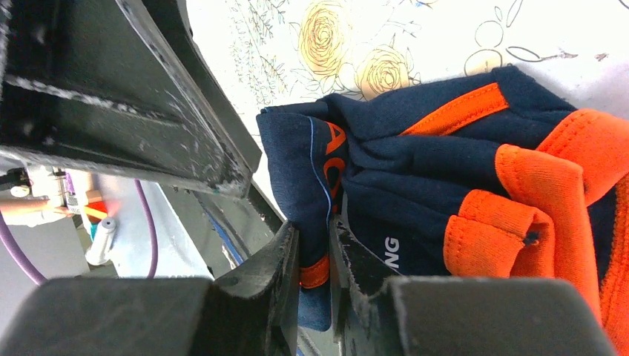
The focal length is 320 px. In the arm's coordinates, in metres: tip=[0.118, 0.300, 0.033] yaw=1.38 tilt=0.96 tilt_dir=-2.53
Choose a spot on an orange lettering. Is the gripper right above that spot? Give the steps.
Orange lettering: at (337, 133)
Spot straight below the gripper: (355, 206)
Gap right in the image ≈ 0.006 m (measured in the arm's xy plane; from this camera angle, the point appears left of the landing spot)
Gap up in the image ≈ 0.041 m
Image right, in the arm's axes = (cos(yaw), sin(yaw)) = (cos(1.38), sin(1.38)) = (0.190, 0.982)
Image up, in the arm's axes = (-sin(yaw), cos(yaw)) = (-0.982, 0.190)
Move = gap right × image right + gap up × image up = 0.006 × (0.190, 0.982) + 0.041 × (-0.982, 0.190) = (-0.039, 0.014) m
New position = tip + move = (0.118, 0.300) + (-0.039, 0.014) = (0.079, 0.314) m
Length of the move = √((-0.039)² + 0.014²) = 0.041 m
Lined up (within 0.02 m)? 0.041 ≥ 0.02, so no
